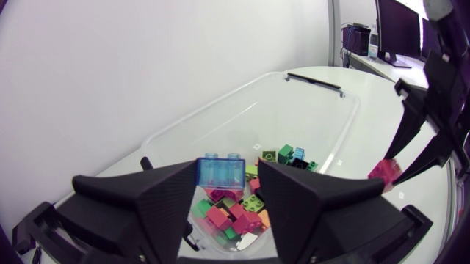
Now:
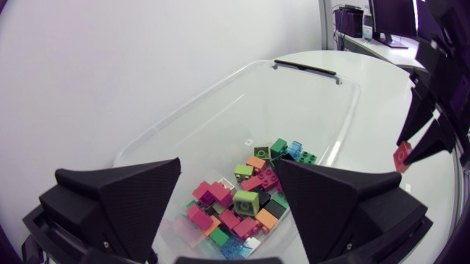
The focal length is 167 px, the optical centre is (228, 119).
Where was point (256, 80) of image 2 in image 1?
[269, 90]
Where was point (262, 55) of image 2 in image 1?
[273, 67]
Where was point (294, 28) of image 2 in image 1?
[303, 43]
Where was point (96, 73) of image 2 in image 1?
[115, 69]
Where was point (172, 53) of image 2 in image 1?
[188, 58]
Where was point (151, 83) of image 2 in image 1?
[166, 85]
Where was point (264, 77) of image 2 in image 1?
[276, 87]
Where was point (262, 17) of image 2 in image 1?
[274, 31]
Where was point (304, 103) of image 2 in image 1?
[310, 113]
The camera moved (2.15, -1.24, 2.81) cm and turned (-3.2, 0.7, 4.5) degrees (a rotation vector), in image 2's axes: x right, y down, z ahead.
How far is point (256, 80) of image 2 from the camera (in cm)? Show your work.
Match in image 1: (269, 90)
Lens distortion: small
Without the rotation = (269, 90) rotated by (3.2, -0.7, -4.5) degrees = (265, 77)
Shift in x = 265 - 256 = 9 px, too small to triangulate
Depth by eye ~ 28.6 cm
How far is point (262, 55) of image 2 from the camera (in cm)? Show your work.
Match in image 1: (273, 67)
Lens distortion: too large to triangulate
Depth by eye ~ 72.9 cm
